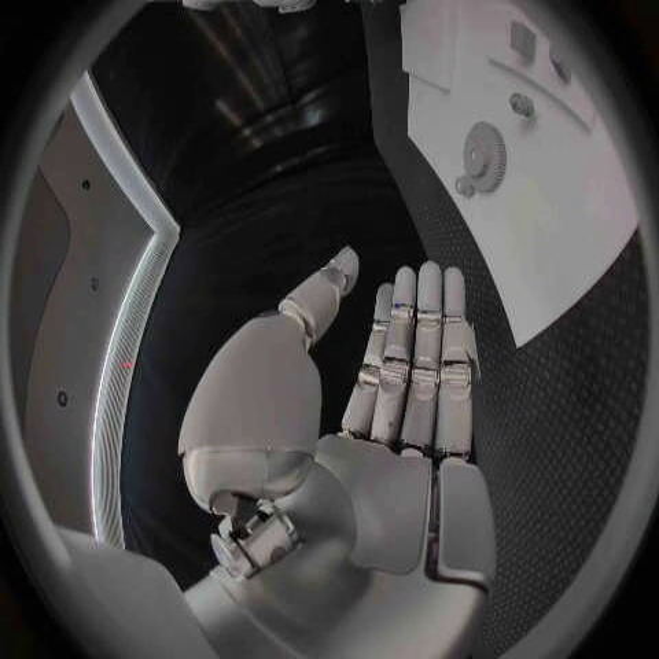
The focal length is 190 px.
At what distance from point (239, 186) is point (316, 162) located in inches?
25.04

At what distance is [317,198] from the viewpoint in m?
1.095

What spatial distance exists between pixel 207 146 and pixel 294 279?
3.277ft

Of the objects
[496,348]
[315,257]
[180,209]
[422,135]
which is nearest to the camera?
[496,348]

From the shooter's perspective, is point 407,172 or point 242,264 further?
point 242,264

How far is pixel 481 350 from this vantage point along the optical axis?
21.4 centimetres

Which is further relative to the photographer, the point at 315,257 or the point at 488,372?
the point at 315,257

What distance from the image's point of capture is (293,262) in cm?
94.1

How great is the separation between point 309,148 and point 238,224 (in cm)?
67.8

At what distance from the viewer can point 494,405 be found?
183 mm

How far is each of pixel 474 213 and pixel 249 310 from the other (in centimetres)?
92.4

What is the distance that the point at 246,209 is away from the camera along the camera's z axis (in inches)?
49.29

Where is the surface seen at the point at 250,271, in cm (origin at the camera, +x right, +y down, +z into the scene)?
(-46.7, -27.1, 98.6)

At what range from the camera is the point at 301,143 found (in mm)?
1035

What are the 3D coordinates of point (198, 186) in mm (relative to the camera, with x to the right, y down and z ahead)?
(-1082, -934, 1104)

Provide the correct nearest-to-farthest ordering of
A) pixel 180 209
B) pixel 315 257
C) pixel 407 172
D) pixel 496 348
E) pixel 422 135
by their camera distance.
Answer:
1. pixel 496 348
2. pixel 422 135
3. pixel 407 172
4. pixel 315 257
5. pixel 180 209

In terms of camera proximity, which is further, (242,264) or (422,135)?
(242,264)

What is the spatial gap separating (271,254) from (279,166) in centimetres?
65.7

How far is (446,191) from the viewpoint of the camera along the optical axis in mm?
232

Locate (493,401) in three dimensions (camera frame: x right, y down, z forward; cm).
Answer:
(21.4, 7.6, 18.6)

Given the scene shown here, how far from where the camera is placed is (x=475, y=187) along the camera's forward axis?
0.148m

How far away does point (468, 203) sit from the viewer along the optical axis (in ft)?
0.604

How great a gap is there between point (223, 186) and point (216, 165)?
0.172 m
